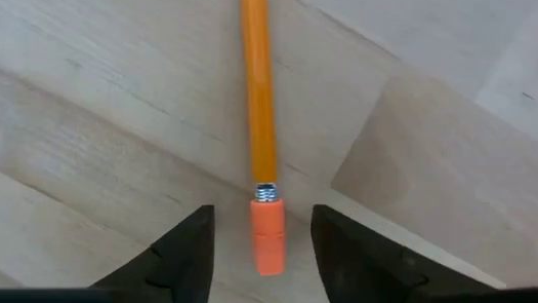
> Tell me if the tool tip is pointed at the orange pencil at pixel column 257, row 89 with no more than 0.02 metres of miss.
nope
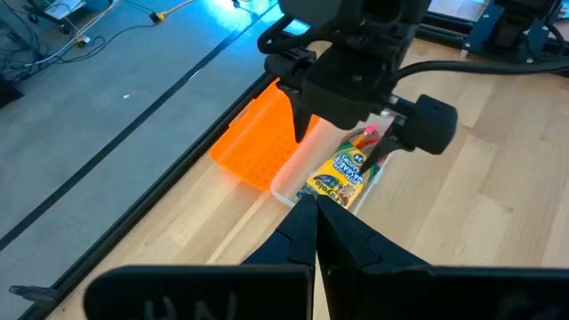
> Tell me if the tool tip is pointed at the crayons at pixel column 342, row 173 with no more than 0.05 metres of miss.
nope
